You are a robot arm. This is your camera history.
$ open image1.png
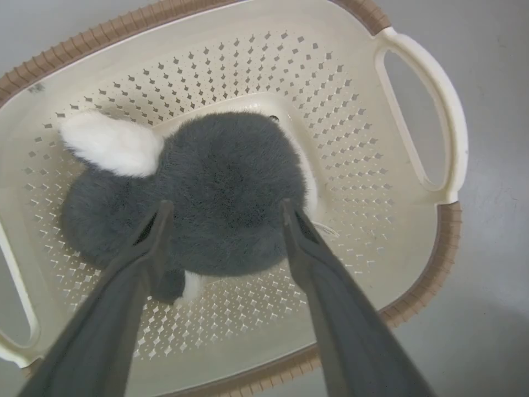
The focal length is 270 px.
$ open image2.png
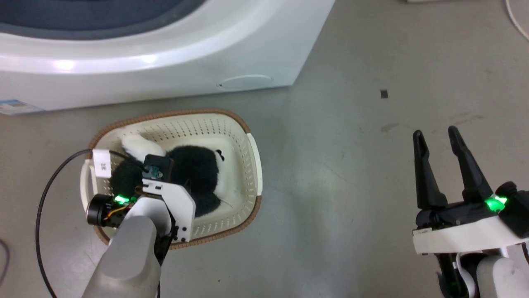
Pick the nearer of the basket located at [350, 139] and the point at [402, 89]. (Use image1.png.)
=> The basket located at [350, 139].
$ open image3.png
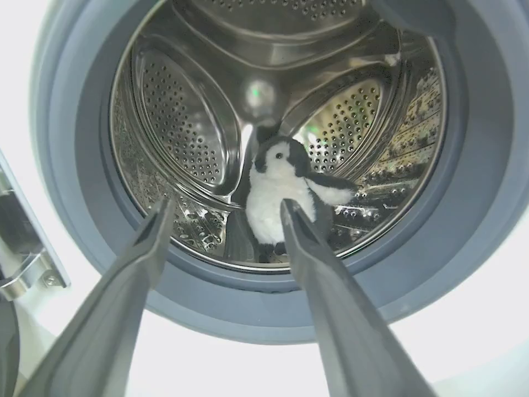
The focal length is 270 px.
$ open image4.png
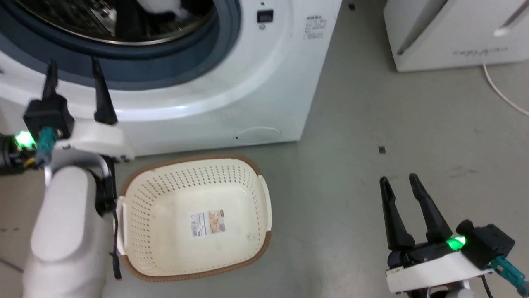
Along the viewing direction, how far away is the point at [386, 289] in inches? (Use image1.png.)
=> About 7.6 inches.
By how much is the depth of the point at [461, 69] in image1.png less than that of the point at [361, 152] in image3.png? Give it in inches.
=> 9.2 inches.
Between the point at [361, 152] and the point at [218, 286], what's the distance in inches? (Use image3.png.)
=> About 16.8 inches.
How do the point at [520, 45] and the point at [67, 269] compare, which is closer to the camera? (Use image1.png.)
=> The point at [67, 269].
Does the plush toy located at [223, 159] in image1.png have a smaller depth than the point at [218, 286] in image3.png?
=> Yes.
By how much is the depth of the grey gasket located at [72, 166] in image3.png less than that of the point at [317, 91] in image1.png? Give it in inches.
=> 3.3 inches.
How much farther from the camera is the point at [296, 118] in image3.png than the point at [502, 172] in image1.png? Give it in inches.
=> 7.6 inches.
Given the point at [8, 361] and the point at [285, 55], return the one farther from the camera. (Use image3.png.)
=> The point at [285, 55].
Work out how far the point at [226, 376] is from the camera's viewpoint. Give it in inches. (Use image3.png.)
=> About 11.6 inches.
